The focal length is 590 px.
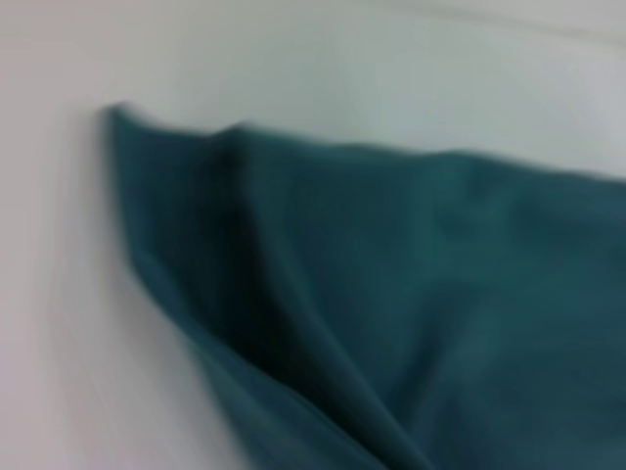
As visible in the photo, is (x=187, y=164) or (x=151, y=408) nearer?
(x=151, y=408)

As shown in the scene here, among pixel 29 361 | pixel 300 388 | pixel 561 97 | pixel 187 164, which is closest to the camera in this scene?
pixel 29 361

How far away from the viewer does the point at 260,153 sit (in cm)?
29.9

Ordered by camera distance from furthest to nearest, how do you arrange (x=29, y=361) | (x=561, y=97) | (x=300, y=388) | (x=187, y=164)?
(x=561, y=97), (x=187, y=164), (x=300, y=388), (x=29, y=361)

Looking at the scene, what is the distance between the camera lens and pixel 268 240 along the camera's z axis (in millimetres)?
275

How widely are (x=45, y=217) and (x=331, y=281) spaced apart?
0.127 m

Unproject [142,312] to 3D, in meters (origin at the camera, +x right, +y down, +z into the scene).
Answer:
(-0.067, 0.030, 0.243)

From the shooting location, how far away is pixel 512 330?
32.9 cm

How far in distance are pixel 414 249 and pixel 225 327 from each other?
0.116 metres

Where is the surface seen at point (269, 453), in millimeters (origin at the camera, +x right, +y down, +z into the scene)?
(-15, 85, 237)

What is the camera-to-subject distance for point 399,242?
0.316m

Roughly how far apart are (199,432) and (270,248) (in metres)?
0.086

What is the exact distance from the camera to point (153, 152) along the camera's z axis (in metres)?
0.280

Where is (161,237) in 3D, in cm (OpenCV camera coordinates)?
(-6.4, -0.1, 26.3)

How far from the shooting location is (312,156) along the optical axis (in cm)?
31.5

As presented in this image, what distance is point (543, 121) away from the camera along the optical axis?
1.438 feet

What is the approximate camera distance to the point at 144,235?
0.848 feet

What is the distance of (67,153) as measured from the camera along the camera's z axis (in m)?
0.259

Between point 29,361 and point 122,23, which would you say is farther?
point 122,23

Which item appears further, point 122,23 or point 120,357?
point 122,23

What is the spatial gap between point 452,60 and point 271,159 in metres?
0.188

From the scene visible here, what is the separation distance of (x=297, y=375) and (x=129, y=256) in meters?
0.087

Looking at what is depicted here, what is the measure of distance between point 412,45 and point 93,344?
0.289 m
